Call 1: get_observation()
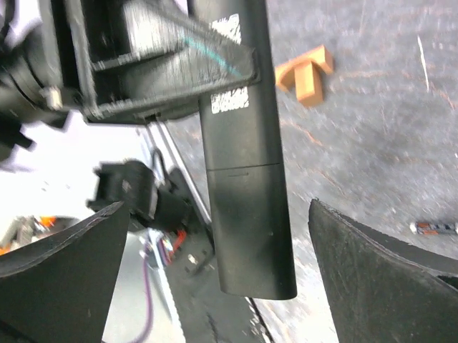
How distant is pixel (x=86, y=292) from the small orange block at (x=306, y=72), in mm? 368 mm
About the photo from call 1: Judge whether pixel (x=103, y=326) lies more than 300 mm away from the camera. no
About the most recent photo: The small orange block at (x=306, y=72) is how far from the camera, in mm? 397 mm
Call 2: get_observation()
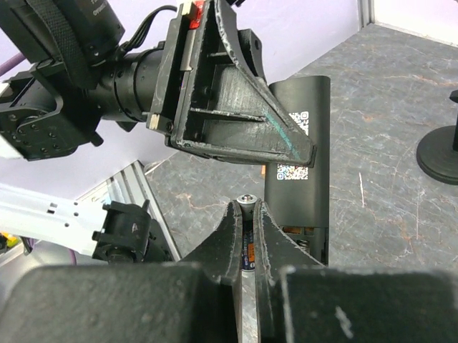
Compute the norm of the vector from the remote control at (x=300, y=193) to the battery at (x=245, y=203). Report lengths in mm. 50 mm
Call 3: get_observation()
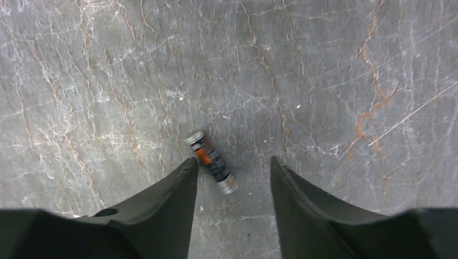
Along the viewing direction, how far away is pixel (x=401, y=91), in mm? 164 mm
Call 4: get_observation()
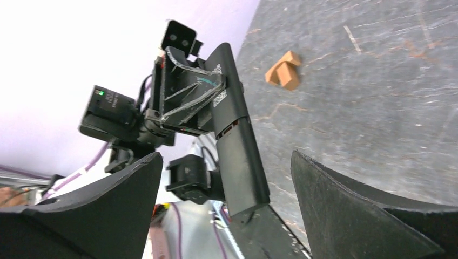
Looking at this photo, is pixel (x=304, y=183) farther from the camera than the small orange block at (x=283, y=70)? no
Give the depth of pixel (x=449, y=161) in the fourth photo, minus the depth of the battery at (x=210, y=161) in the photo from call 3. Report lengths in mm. 75 mm
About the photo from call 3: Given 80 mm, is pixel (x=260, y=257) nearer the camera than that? no
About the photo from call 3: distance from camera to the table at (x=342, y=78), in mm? 158 mm
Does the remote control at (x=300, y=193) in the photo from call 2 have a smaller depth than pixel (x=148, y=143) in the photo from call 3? no
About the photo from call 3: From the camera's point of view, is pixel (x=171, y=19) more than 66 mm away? yes
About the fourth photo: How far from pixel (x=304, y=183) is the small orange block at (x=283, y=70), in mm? 367 mm
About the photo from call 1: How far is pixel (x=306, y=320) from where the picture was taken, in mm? 313 mm
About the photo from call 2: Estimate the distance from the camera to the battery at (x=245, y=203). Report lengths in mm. 137 mm
